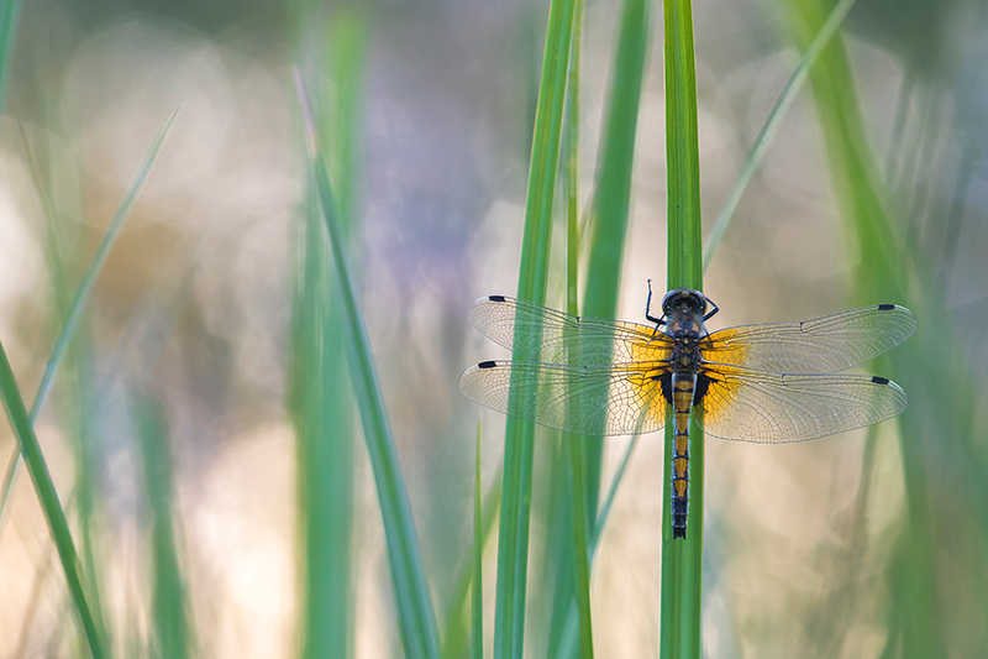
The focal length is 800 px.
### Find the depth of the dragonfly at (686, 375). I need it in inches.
Estimated at 4.3 inches.

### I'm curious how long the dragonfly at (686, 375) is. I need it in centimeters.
6.0 centimeters.

